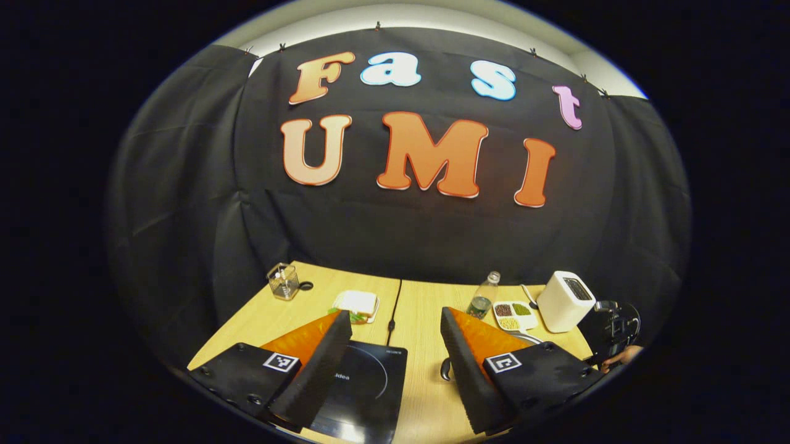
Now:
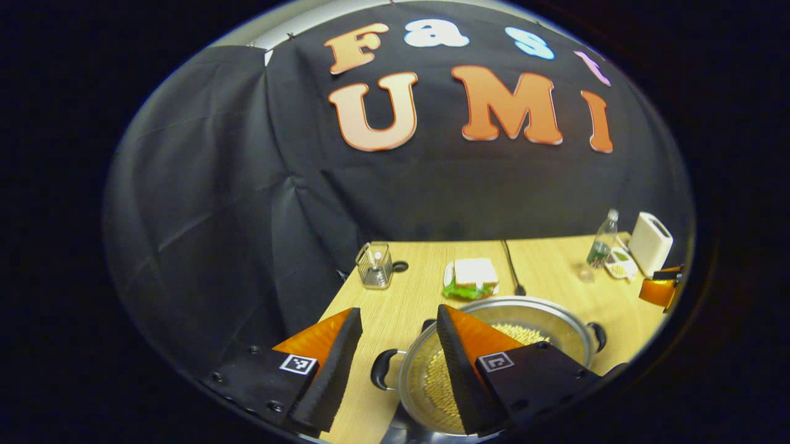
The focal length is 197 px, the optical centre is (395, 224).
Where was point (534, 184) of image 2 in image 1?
[441, 231]
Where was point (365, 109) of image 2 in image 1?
[304, 145]
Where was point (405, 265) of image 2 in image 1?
[311, 285]
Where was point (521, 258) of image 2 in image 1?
[410, 298]
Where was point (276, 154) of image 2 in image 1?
[233, 169]
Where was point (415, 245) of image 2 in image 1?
[325, 270]
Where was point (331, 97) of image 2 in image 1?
[282, 127]
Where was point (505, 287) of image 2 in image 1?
[381, 319]
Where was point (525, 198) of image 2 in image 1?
[430, 243]
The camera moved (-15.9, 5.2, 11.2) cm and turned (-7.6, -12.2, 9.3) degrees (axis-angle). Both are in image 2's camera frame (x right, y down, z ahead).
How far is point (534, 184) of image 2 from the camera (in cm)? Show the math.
Same point in image 1: (441, 231)
Lens distortion: too large to triangulate
Depth ~ 51.9 cm
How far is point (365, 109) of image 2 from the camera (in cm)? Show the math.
Same point in image 1: (304, 145)
Lens distortion: too large to triangulate
Depth ~ 53.6 cm
